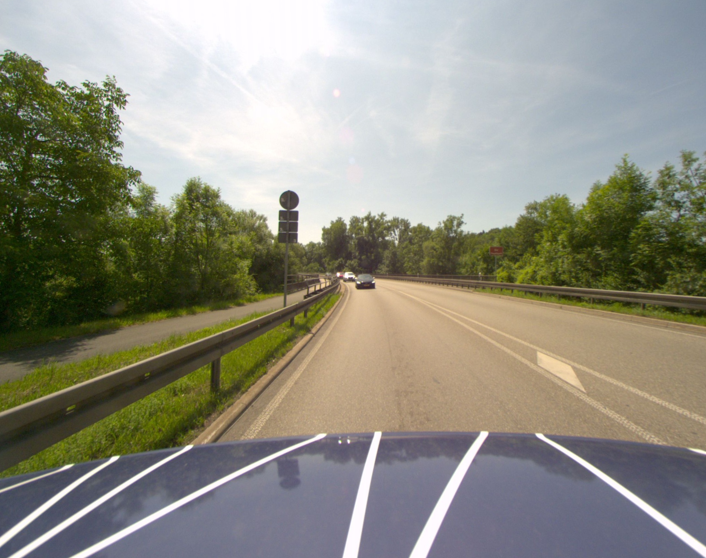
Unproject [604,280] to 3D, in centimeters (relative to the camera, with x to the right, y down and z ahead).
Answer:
(1075, 5, 1248)

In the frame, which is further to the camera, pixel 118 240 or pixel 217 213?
pixel 217 213

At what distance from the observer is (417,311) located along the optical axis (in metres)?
13.1

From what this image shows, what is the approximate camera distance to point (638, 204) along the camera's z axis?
1178cm

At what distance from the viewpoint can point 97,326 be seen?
10080mm

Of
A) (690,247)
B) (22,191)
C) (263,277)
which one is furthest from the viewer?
(263,277)

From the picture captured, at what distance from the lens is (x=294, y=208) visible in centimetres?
971

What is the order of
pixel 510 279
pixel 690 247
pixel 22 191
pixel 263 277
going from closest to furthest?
pixel 22 191
pixel 690 247
pixel 510 279
pixel 263 277

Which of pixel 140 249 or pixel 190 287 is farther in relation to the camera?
pixel 190 287

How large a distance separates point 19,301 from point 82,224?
225 cm

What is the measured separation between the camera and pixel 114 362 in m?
6.03

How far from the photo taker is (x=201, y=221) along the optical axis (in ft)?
47.7

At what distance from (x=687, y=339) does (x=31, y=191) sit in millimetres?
15406

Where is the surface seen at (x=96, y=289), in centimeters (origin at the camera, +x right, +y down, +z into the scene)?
(-829, 34, 1103)

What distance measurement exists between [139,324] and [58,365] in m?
3.75

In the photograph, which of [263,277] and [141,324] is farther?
[263,277]

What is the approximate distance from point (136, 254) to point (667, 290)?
1711cm

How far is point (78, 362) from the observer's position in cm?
648

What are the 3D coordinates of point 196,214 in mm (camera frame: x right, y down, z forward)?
(-6329, -2658, 13501)

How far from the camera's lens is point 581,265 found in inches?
549

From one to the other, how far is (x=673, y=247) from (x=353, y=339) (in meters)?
13.2

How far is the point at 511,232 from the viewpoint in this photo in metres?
42.8

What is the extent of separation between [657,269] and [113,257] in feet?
57.8
